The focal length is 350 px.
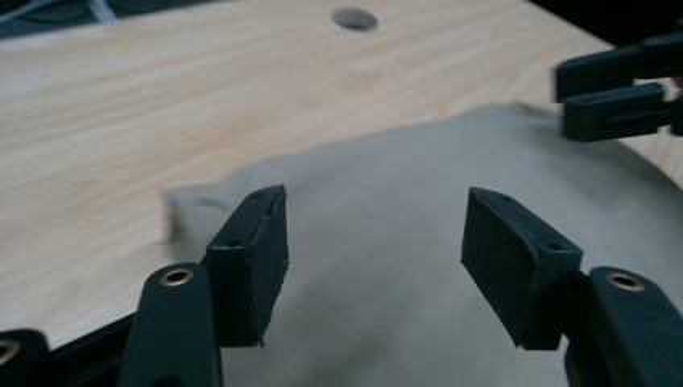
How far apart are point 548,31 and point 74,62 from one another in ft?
1.58

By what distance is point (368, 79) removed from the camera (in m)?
0.30

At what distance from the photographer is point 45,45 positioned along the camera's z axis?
275mm

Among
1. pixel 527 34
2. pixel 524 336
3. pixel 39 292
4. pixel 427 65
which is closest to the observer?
pixel 524 336

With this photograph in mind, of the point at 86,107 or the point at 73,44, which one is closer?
the point at 86,107

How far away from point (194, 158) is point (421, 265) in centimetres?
15.7

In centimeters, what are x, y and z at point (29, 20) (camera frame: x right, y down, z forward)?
(-122.9, -68.4, 137.5)

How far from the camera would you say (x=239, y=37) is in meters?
0.32

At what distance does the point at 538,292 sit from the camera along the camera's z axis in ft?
0.23

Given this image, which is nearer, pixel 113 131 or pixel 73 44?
pixel 113 131

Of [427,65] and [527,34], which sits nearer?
[427,65]

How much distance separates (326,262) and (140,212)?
11.0 cm

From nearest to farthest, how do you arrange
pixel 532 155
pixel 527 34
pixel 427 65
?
pixel 532 155 → pixel 427 65 → pixel 527 34

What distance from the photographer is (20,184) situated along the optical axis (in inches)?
7.79

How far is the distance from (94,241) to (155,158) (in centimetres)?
6.2

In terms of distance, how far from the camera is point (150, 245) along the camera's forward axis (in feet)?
0.61

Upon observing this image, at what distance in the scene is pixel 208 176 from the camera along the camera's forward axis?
21.9cm

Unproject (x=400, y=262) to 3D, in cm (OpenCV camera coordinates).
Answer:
(3.4, 3.9, 19.7)

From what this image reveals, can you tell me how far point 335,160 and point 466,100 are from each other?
0.466ft

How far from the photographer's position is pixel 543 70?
1.154 feet

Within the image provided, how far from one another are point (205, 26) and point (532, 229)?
0.34m

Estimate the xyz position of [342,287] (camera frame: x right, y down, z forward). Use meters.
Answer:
(0.001, 0.050, 0.184)

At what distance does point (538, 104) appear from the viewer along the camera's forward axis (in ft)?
1.03
